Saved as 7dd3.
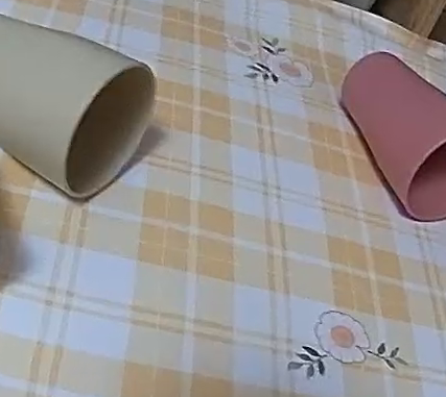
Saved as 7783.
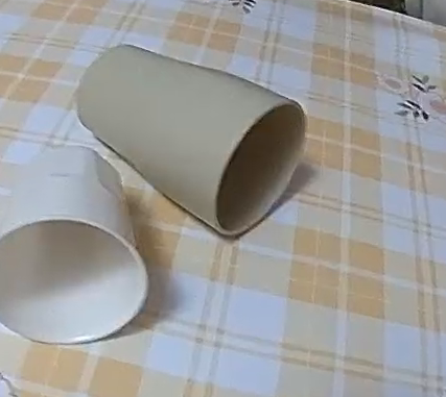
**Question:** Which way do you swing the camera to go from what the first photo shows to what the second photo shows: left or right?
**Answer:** left

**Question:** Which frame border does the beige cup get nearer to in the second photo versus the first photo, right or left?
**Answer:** right

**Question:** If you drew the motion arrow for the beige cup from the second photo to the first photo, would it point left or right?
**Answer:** left

